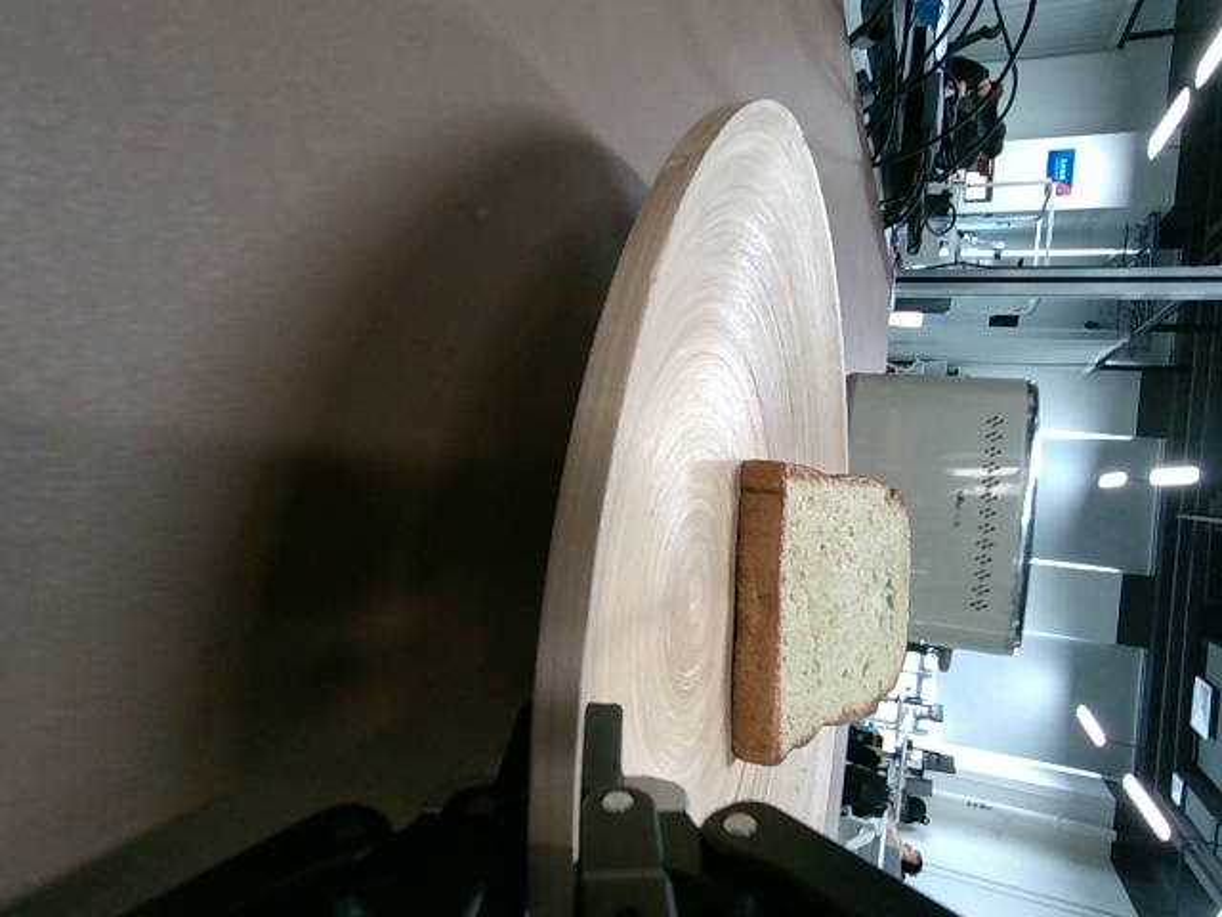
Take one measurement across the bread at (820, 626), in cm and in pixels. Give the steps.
Real size ≈ 10.5 cm
Opposite edges: (816, 734), (827, 475)
Size in the image = sqrt((827 - 816)^2 + (734 - 475)^2) = 259 px
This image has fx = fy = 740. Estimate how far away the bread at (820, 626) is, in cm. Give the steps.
Depth = focal length * real size / size in the image = 740 * 10.5 / 259 = 30.0 cm
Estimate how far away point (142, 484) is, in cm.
10.1
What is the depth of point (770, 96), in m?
0.409
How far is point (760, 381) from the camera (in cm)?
27.4
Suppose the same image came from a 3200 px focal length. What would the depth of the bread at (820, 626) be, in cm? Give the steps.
Depth = focal length * real size / size in the image = 3200 * 10.5 / 259 = 129.7 cm
